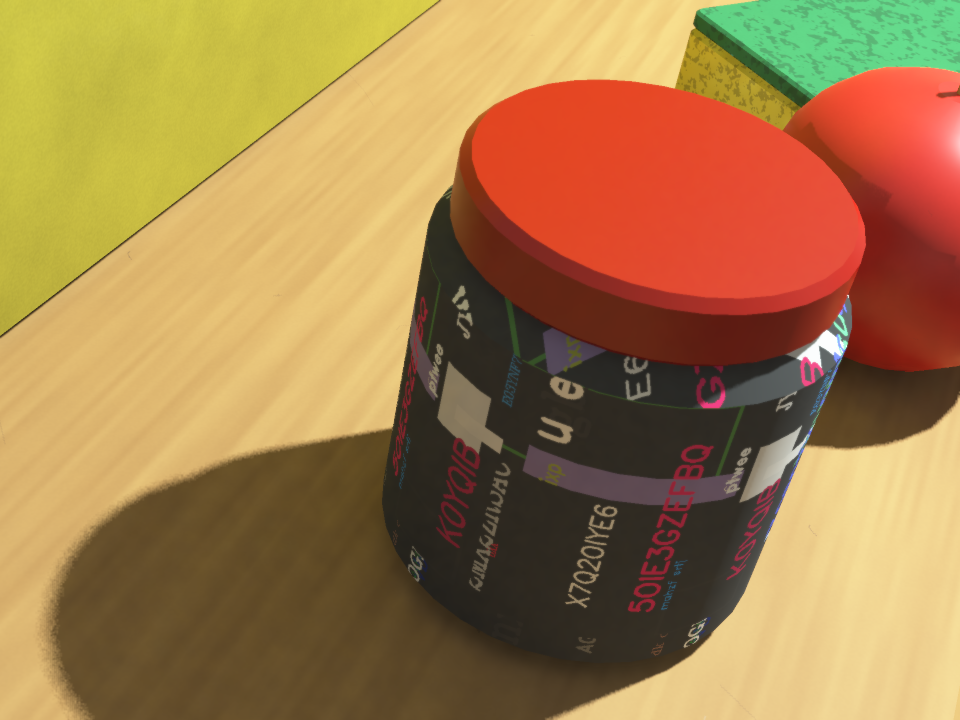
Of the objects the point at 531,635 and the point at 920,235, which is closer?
the point at 531,635

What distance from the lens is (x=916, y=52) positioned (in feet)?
1.574

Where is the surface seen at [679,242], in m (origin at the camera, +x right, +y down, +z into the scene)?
(0.035, -0.021, 0.257)

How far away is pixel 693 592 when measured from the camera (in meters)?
0.290

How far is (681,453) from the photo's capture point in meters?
0.261

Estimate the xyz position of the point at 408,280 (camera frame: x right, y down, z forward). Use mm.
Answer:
(-19, -22, 398)

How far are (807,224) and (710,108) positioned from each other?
0.041m

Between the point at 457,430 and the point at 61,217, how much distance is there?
13.2 centimetres

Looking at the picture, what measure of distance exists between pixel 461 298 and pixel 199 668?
9.1cm

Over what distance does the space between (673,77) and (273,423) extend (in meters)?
0.239

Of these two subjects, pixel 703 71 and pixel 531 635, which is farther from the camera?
pixel 703 71

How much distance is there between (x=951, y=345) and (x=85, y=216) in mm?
219

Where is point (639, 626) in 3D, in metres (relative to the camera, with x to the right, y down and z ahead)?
(0.032, 0.053, 0.291)

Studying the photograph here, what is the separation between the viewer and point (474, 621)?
29.7 centimetres

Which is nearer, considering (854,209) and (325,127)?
(854,209)

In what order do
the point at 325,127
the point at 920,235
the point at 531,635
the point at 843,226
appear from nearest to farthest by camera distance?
the point at 843,226
the point at 531,635
the point at 920,235
the point at 325,127

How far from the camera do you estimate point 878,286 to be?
1.180 ft

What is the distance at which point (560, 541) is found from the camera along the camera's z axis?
0.276 meters

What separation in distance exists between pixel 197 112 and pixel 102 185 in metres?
0.042

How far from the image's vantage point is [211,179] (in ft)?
1.376

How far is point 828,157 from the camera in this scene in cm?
36.4

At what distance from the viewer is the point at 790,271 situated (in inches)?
10.07

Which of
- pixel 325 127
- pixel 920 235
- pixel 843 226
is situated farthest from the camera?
pixel 325 127
